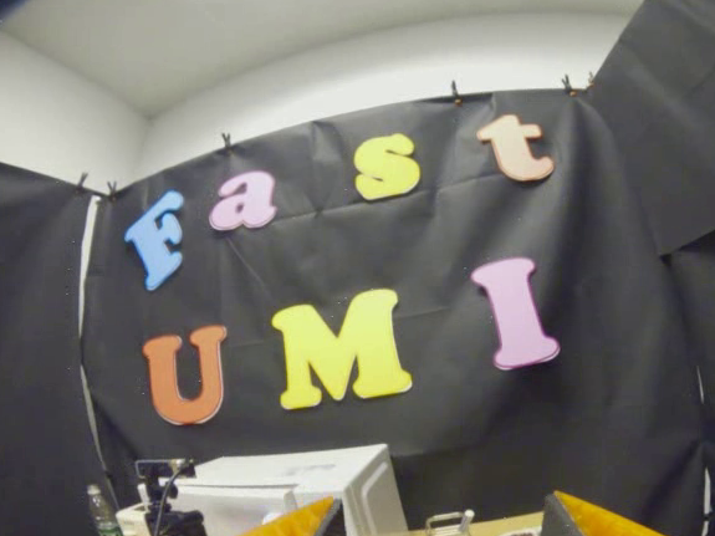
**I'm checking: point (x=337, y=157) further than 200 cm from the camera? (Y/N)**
N

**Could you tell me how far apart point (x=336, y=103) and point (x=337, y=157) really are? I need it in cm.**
About 50.6 cm.

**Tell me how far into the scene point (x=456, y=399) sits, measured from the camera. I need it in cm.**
Estimated at 85.3 cm.

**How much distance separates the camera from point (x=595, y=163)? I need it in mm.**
Maybe 965 mm.

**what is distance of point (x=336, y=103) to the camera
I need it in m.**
Roughly 1.555 m.

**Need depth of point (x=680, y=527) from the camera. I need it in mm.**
It's 524 mm away.

